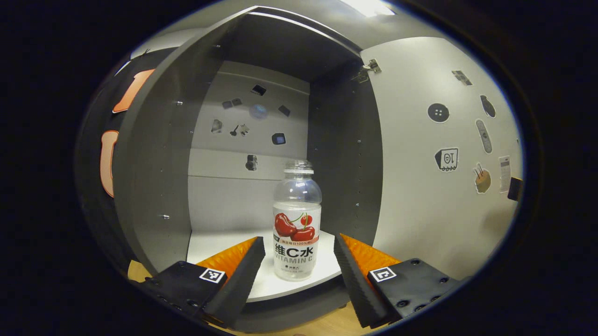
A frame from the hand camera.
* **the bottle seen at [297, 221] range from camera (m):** 0.167
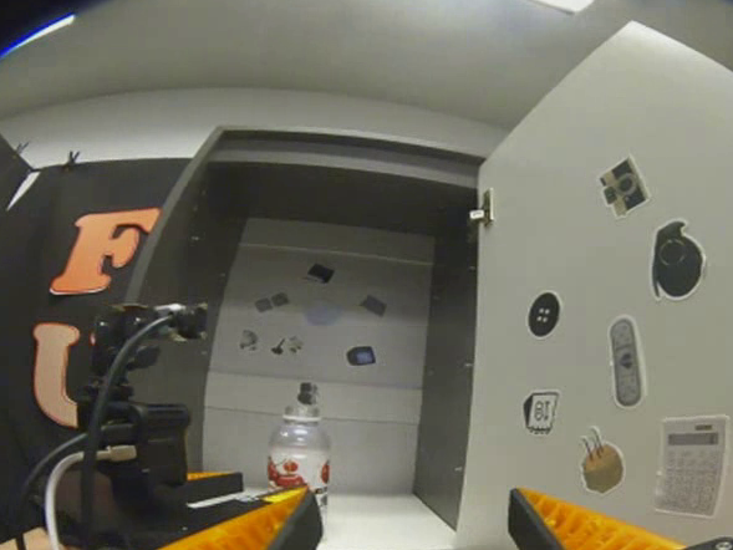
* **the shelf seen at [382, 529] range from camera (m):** 0.401
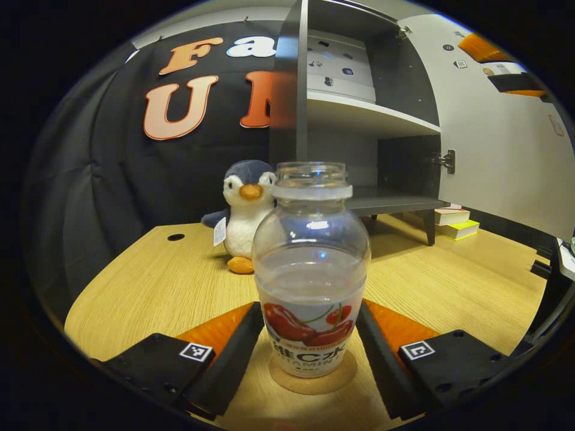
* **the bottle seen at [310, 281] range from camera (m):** 0.083
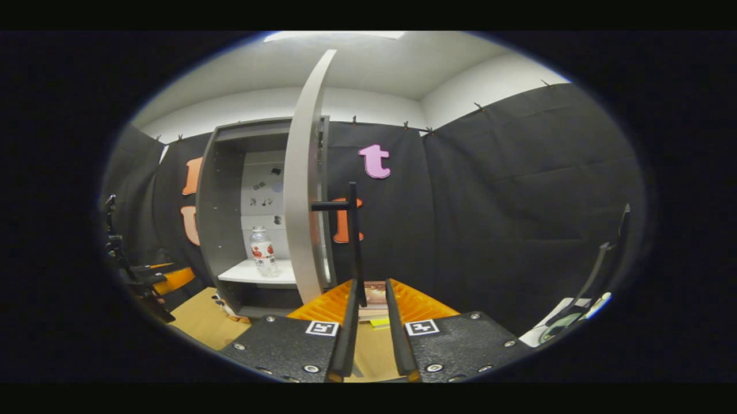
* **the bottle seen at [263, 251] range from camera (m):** 0.377
